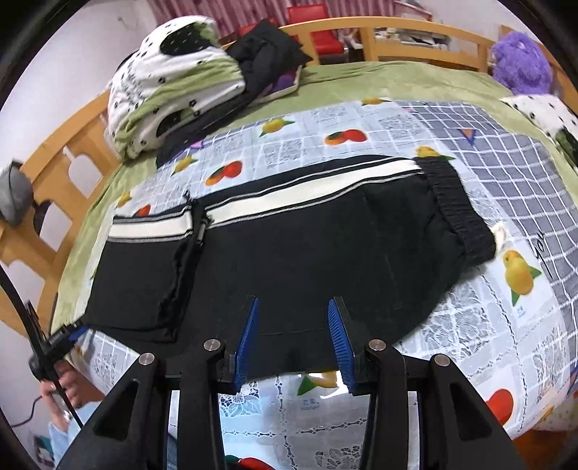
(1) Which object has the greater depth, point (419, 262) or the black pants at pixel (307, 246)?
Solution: The black pants at pixel (307, 246)
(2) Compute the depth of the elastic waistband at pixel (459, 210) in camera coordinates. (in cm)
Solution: About 18.4 centimetres
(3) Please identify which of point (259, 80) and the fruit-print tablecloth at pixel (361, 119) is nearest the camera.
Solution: The fruit-print tablecloth at pixel (361, 119)
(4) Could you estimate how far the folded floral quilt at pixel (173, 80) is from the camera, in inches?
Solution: About 17.9 inches
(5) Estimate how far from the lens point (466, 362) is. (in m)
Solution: About 0.138 metres
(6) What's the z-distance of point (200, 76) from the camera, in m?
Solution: About 0.469 metres
